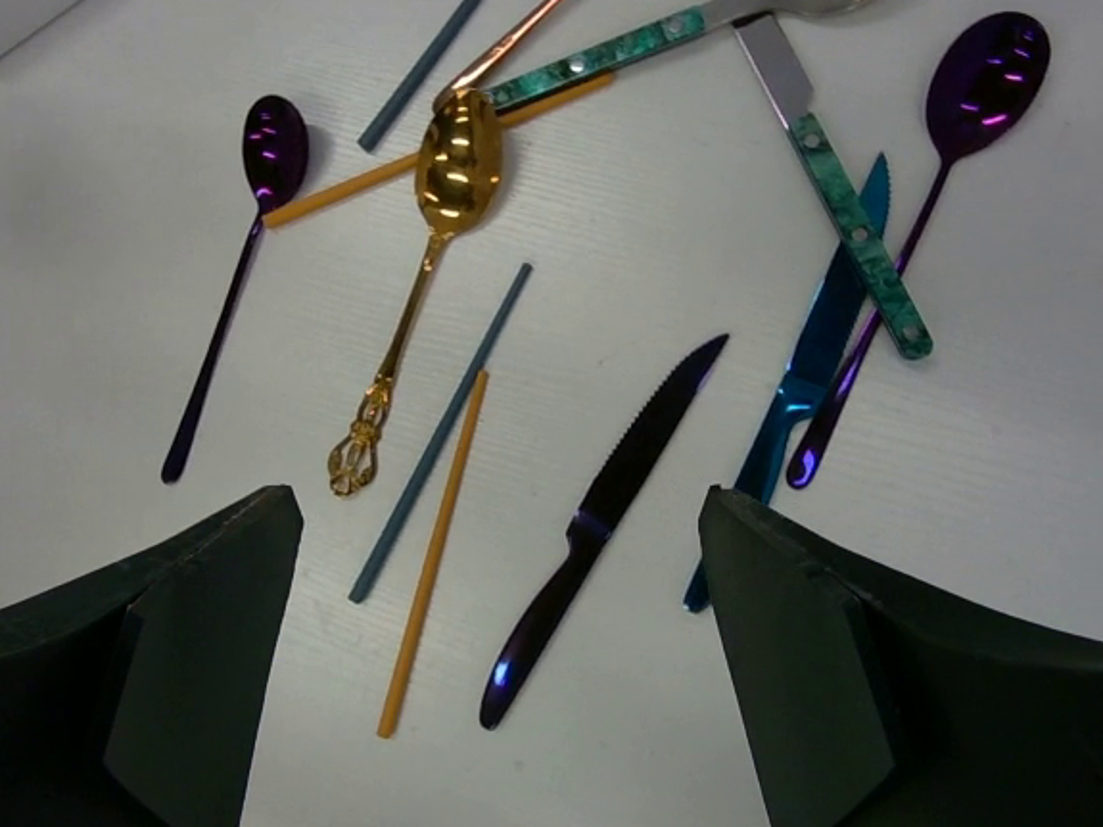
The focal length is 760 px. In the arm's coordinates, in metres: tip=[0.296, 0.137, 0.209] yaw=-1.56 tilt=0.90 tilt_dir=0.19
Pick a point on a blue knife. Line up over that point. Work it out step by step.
Blue knife: pixel (831, 323)
Going straight down, the gripper lands at: (601, 453)
Gap right in the image ≈ 0.101 m
Gap up in the image ≈ 0.057 m
Image right, in the arm's axes = (cos(yaw), sin(yaw)) = (cos(-1.56), sin(-1.56)) = (0.011, -1.000)
Image up, in the arm's axes = (-sin(yaw), cos(yaw)) = (1.000, 0.011)
Move = gap right · image right + gap up · image up = 0.101 · (0.011, -1.000) + 0.057 · (1.000, 0.011) = (0.058, -0.100) m
Target = tip + move = (0.296, 0.137) + (0.058, -0.100) = (0.354, 0.037) m
Length of the move = √(0.058² + (-0.100)²) = 0.116 m
Lined up before moving (within 0.02 m)? 0.116 ≥ 0.02, so no
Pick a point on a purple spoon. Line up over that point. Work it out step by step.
Purple spoon: pixel (988, 75)
Going straight down, the gripper lands at: (601, 453)
Gap right in the image ≈ 0.158 m
Gap up in the image ≈ 0.150 m
Image right, in the arm's axes = (cos(yaw), sin(yaw)) = (cos(-1.56), sin(-1.56)) = (0.011, -1.000)
Image up, in the arm's axes = (-sin(yaw), cos(yaw)) = (1.000, 0.011)
Move = gap right · image right + gap up · image up = 0.158 · (0.011, -1.000) + 0.150 · (1.000, 0.011) = (0.152, -0.156) m
Target = tip + move = (0.296, 0.137) + (0.152, -0.156) = (0.448, -0.019) m
Length of the move = √(0.152² + (-0.156)²) = 0.218 m
Lined up before moving (within 0.02 m)? 0.218 ≥ 0.02, so no
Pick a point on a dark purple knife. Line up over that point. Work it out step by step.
Dark purple knife: pixel (630, 463)
Going straight down, the gripper lands at: (601, 453)
Gap right in the image ≈ 0.013 m
Gap up in the image ≈ -0.004 m
Image right, in the arm's axes = (cos(yaw), sin(yaw)) = (cos(-1.56), sin(-1.56)) = (0.011, -1.000)
Image up, in the arm's axes = (-sin(yaw), cos(yaw)) = (1.000, 0.011)
Move = gap right · image right + gap up · image up = 0.013 · (0.011, -1.000) + (-0.004) · (1.000, 0.011) = (-0.004, -0.013) m
Target = tip + move = (0.296, 0.137) + (-0.004, -0.013) = (0.292, 0.124) m
Length of the move = √((-0.004)² + (-0.013)²) = 0.014 m
Lined up before moving (within 0.02 m)? 0.014 < 0.02, so yes
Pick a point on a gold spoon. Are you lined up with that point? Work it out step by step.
Gold spoon: pixel (459, 152)
Going straight down, the gripper lands at: (601, 453)
Gap right in the image ≈ -0.059 m
Gap up in the image ≈ 0.136 m
Image right, in the arm's axes = (cos(yaw), sin(yaw)) = (cos(-1.56), sin(-1.56)) = (0.011, -1.000)
Image up, in the arm's axes = (-sin(yaw), cos(yaw)) = (1.000, 0.011)
Move = gap right · image right + gap up · image up = -0.059 · (0.011, -1.000) + 0.136 · (1.000, 0.011) = (0.135, 0.060) m
Target = tip + move = (0.296, 0.137) + (0.135, 0.060) = (0.431, 0.197) m
Length of the move = √(0.135² + 0.060²) = 0.148 m
Lined up (within 0.02 m)? 0.148 ≥ 0.02, so no
